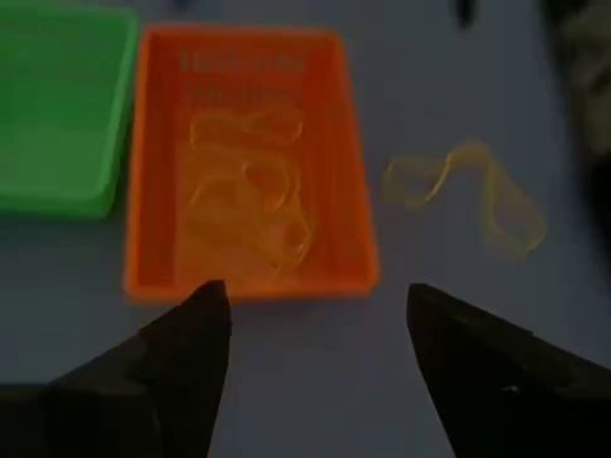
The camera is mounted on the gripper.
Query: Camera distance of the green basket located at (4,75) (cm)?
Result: 25.5 centimeters.
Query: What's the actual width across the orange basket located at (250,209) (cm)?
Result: Probably around 11.3 centimeters.
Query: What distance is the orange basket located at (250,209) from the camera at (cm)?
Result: 25.4 centimeters.
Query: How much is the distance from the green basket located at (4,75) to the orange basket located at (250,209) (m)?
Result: About 0.175 meters.
